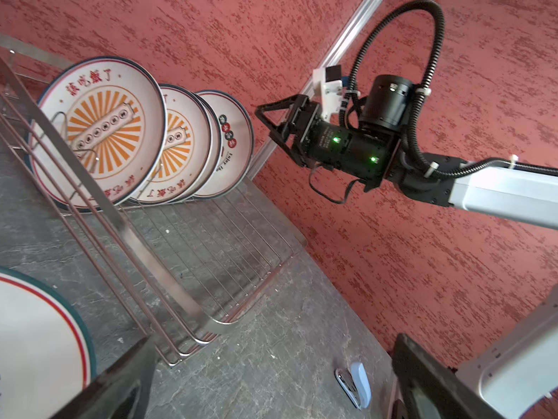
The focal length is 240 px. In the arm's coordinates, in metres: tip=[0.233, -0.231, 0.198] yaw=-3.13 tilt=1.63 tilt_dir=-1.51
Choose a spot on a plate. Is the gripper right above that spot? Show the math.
Plate: at (15, 354)
Spot straight below the gripper: below the picture
Error right in the picture: about -0.105 m
Error up in the picture: about 0.066 m
Picture right, in the arm's axes = (cos(yaw), sin(yaw)) = (cos(-3.13), sin(-3.13)) = (-1.000, -0.012)
Picture up, in the arm's axes = (-sin(yaw), cos(yaw)) = (0.012, -1.000)
Move = error right * picture right + error up * picture up = -0.105 * (-1.000, -0.012) + 0.066 * (0.012, -1.000) = (0.106, -0.065) m
Target = tip + move = (0.233, -0.231) + (0.106, -0.065) = (0.339, -0.296) m
Distance to move = sqrt(0.106^2 + (-0.065)^2) = 0.124 m
Lined up (within 0.02 m)? 0.124 >= 0.02, so no
